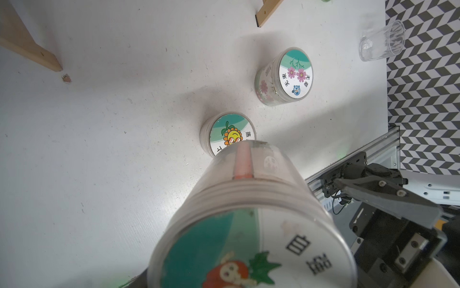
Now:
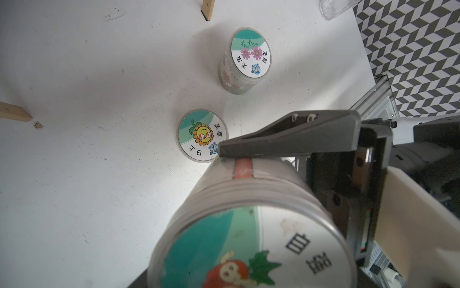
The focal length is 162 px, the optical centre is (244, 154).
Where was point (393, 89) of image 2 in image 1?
[401, 141]
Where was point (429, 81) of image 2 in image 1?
[436, 145]
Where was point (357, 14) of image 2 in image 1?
[388, 63]
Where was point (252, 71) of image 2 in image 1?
[293, 91]
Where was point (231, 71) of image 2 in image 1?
[271, 84]
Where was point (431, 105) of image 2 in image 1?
[432, 166]
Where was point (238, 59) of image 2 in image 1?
[284, 76]
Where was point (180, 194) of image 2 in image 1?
[188, 187]
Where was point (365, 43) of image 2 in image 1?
[388, 91]
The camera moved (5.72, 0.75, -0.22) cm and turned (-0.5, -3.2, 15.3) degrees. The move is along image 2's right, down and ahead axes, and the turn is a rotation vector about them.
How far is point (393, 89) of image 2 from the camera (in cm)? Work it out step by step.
Same point in image 1: (401, 141)
Lens distortion: small
Corrected for the turn = (401, 141) rotated by (0.5, 3.2, -15.3) degrees = (410, 94)
Parallax in x = 410 - 393 = 17 px
Pixels from centre = 410 - 244 = 166 px
Depth = (focal length * move right - pixels from centre * move ahead) / parallax = (162 * 5.72 - 166 * (-0.22)) / 17 = (926.64 - (-36.52)) / 17 = 963.16 / 17 = 56.7 cm
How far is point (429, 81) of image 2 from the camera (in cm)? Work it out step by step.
Same point in image 1: (436, 145)
Lens distortion: small
Corrected for the turn = (436, 145) rotated by (0.5, 3.2, -15.3) degrees = (449, 88)
Parallax in x = 449 - 429 = 20 px
Pixels from centre = 449 - 244 = 205 px
Depth = (focal length * move right - pixels from centre * move ahead) / parallax = (162 * 5.72 - 205 * (-0.22)) / 20 = (926.64 - (-45.1)) / 20 = 971.74 / 20 = 48.6 cm
